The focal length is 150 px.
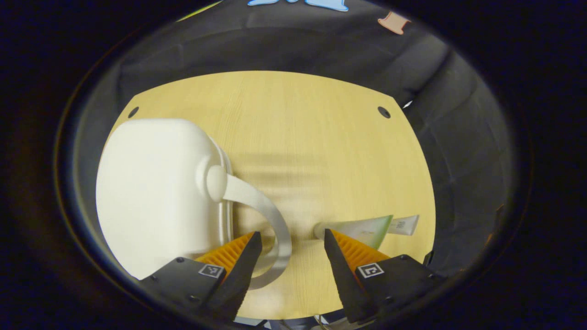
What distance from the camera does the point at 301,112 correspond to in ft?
1.19

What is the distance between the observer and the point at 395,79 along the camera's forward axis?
0.51m

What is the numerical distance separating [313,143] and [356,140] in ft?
0.42

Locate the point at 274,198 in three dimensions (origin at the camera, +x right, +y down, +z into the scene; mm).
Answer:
(-35, 64, 265)

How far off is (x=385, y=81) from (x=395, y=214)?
2.520 ft

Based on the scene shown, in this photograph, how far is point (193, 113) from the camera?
0.952 feet

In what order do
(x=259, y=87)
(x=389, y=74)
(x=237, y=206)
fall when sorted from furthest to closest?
(x=389, y=74) → (x=259, y=87) → (x=237, y=206)

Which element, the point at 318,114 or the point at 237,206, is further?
the point at 318,114

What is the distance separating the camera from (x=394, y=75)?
49.2 centimetres

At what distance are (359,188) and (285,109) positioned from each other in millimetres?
288

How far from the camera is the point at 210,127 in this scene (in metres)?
0.29

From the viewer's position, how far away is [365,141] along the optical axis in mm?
369

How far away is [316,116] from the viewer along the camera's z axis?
1.209 feet

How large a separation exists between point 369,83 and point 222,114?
2.578 feet

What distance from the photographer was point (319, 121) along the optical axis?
1.192 feet

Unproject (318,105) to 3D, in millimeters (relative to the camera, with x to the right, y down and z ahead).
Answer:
(70, -205, 385)

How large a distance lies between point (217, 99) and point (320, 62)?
1.795 feet

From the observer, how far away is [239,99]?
336mm

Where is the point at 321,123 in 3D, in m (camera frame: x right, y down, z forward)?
(0.072, -0.130, 0.361)

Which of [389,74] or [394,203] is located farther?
[389,74]

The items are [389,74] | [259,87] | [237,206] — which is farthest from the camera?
[389,74]

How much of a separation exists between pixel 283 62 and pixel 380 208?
77.7 cm

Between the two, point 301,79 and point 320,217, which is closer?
point 320,217
